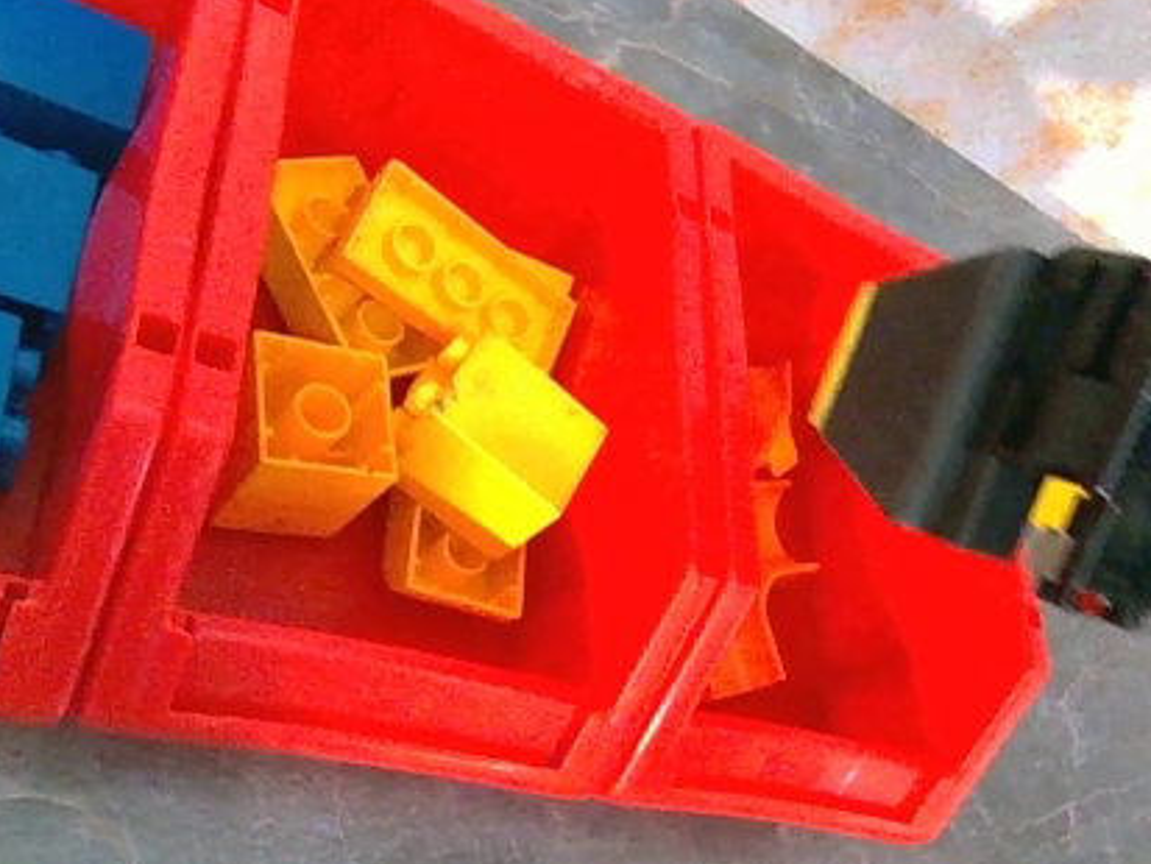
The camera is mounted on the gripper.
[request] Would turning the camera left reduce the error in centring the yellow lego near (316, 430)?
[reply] Yes
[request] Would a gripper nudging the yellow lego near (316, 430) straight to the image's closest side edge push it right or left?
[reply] Left
